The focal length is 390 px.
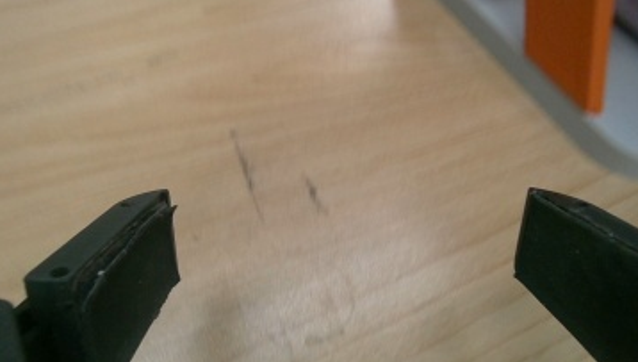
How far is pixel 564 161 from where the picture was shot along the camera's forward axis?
0.156m

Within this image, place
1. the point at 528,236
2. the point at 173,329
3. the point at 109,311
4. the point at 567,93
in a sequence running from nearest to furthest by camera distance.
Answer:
the point at 109,311 → the point at 528,236 → the point at 173,329 → the point at 567,93

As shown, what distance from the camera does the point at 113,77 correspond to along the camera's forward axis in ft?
0.558

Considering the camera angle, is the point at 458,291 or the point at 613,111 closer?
the point at 458,291

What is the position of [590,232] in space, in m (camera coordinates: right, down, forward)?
(0.050, 0.010, 0.073)

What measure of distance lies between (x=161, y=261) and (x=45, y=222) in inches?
3.31

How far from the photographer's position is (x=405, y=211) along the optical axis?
5.60 inches

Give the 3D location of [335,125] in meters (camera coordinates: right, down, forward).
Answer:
(0.007, -0.023, 0.161)

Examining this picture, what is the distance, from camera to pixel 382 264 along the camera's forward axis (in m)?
0.132

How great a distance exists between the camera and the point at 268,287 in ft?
0.416

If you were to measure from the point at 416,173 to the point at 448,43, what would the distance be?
0.252 feet

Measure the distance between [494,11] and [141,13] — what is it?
0.172 meters

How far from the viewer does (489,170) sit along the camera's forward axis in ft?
0.501

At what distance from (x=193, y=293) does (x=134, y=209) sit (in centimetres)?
5.6

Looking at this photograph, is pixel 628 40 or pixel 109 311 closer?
pixel 109 311

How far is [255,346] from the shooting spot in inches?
4.64

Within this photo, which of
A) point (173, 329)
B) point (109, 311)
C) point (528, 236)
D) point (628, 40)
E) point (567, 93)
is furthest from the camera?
point (628, 40)

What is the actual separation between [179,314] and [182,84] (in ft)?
0.326

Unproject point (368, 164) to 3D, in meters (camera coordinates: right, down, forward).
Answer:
(0.019, -0.006, 0.152)

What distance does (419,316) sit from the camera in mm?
124

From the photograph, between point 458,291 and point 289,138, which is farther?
point 289,138

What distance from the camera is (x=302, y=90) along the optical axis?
0.170 meters
